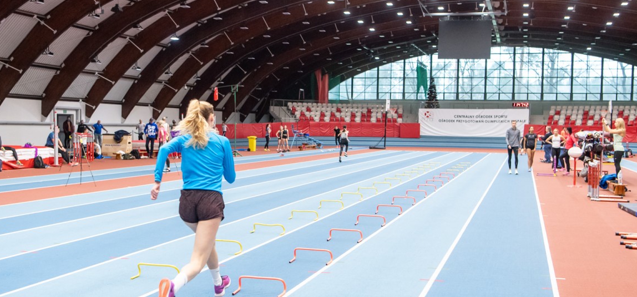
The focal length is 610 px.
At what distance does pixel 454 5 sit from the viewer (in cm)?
3605

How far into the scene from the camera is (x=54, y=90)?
94.3 feet

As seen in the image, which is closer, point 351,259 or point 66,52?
point 351,259

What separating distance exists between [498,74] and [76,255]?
158 feet

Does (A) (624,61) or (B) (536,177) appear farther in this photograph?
(A) (624,61)

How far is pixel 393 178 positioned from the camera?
17803 mm

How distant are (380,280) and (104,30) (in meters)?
24.2

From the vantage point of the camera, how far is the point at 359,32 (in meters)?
41.0

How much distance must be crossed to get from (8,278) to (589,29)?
41091mm

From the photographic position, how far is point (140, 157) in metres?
27.8

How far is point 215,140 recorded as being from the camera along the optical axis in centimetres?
490

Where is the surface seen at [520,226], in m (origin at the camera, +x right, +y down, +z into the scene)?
(3.18, 1.23, 9.71)

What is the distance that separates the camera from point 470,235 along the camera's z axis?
8819 mm

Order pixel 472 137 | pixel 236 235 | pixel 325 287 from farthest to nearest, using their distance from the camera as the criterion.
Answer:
pixel 472 137
pixel 236 235
pixel 325 287

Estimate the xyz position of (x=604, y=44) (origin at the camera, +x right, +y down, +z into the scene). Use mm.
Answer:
(21107, -7671, 45900)

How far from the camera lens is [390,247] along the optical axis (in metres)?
7.88

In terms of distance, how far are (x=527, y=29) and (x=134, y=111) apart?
89.5 feet

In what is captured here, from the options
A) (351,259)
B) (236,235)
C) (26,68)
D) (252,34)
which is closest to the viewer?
(351,259)

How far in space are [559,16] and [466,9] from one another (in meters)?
5.99

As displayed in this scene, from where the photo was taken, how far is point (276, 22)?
112 feet

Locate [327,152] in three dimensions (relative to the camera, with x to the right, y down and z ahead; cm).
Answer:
(51, 24, 3448)

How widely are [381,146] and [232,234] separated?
114 ft

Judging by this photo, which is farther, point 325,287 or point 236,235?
point 236,235
